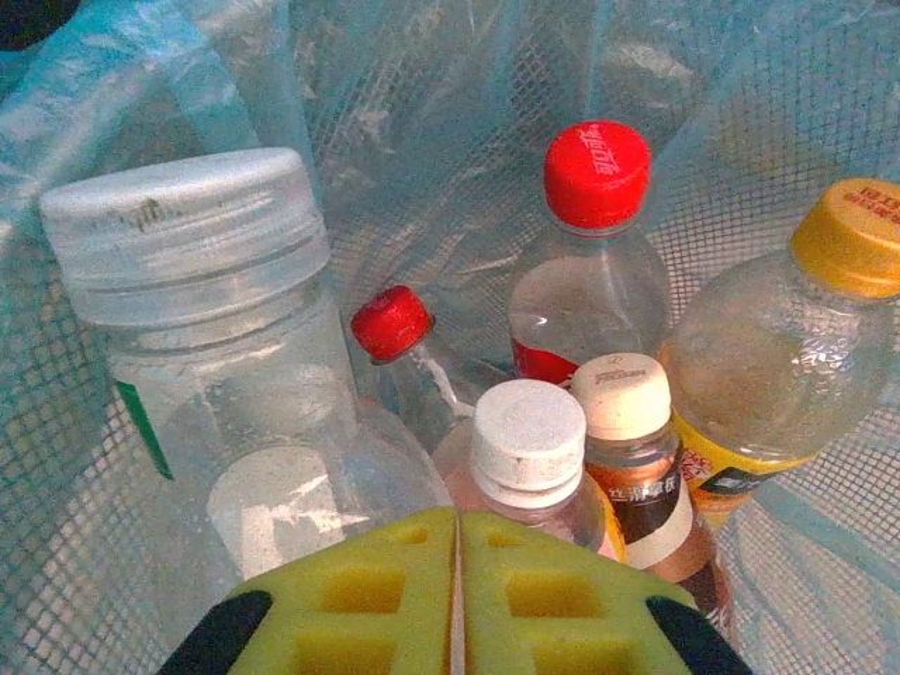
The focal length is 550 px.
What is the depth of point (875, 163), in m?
0.147
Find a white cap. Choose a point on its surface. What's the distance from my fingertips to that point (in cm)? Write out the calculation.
Where the fingertips would meet: at (457, 537), depth: about 9.3 cm
White cap: at (526, 460), depth: about 13.2 cm
Forward = object depth - fingertip depth = 13.2 - 9.3 = 3.9 cm
Right of the fingertips: about 1.7 cm
Down from the fingertips: about -0.4 cm
Total distance = sqrt(forward^2 + right^2 + down^2) = sqrt(3.9^2 + 1.7^2 + (-0.4)^2) = 4.3 cm
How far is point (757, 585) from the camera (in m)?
0.237
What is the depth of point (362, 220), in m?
0.178
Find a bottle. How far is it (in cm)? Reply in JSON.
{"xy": [605, 161], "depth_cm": 15.3}
